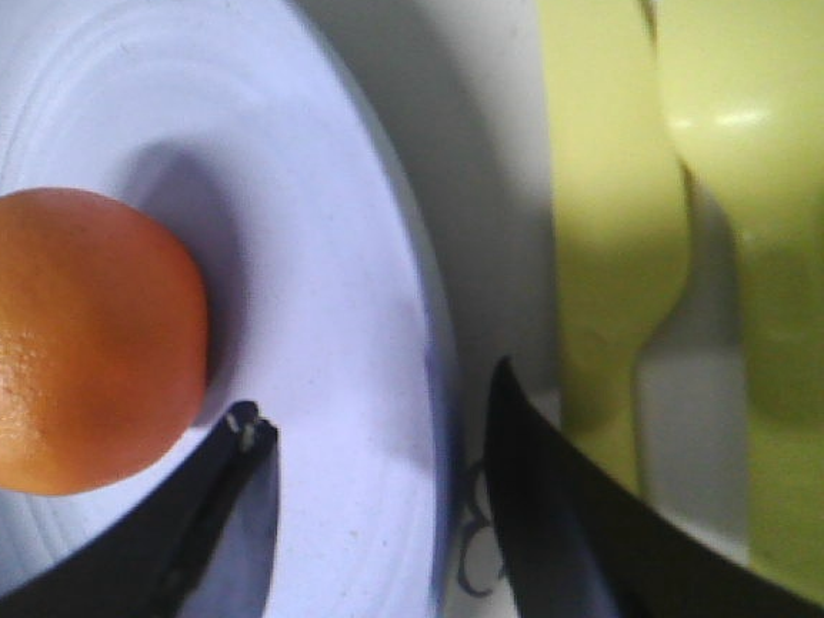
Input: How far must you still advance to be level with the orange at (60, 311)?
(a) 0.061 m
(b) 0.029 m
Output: b
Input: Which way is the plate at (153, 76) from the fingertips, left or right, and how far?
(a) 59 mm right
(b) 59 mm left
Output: b
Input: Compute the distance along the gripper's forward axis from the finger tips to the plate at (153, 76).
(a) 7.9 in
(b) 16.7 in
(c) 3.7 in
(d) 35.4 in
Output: c
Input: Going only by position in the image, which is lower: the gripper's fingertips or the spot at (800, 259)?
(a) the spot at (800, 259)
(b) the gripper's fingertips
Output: b
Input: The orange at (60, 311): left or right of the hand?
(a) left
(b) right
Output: a
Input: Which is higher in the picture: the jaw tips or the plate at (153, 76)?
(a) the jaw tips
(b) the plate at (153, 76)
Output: b
